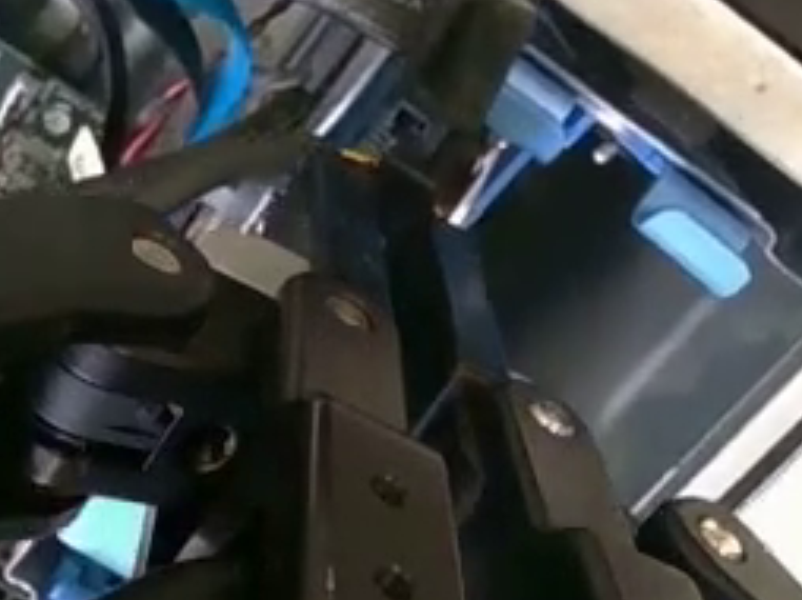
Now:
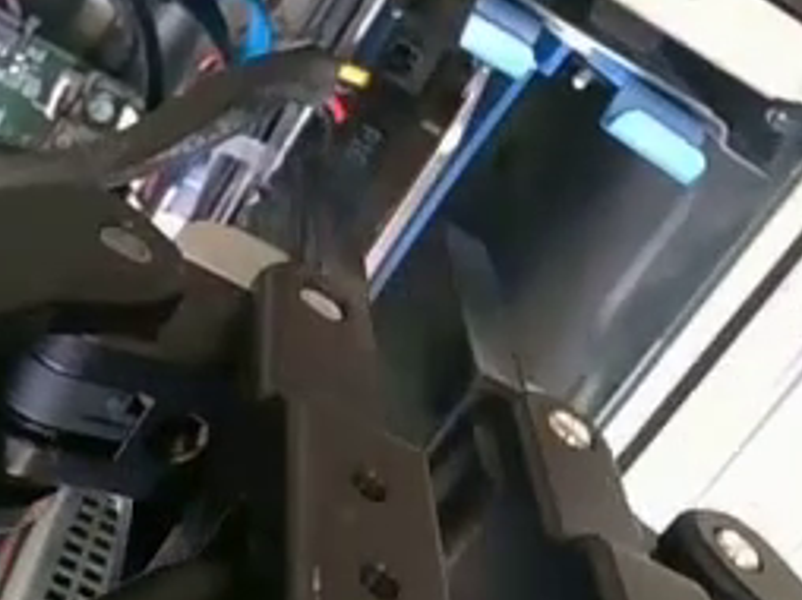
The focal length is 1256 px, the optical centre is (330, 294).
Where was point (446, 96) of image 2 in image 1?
[456, 170]
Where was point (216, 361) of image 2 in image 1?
moved
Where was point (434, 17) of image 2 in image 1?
[452, 88]
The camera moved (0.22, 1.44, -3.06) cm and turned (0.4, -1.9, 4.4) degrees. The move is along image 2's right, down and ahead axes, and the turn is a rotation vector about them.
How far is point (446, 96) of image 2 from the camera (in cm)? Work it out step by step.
Match in image 1: (456, 170)
Lens distortion: small
With the camera's turn undone = (456, 170) rotated by (-0.4, 1.9, -4.4) degrees = (488, 167)
Disparity in y = 167 − 96 = 71 px
Pixels from centre = 167 − 294 = -127 px
Depth = (focal length × move down − pixels from centre × move ahead) ÷ disparity = (1256 × 1.44 − (-127) × (-3.06)) ÷ 71 = (1808.64 − 388.62) ÷ 71 = 1420.02 ÷ 71 = 20.0 cm
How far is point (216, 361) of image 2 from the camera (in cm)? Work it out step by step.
Match in image 1: it moved, so can't triangulate
Depth by eye ≈ 11.5 cm
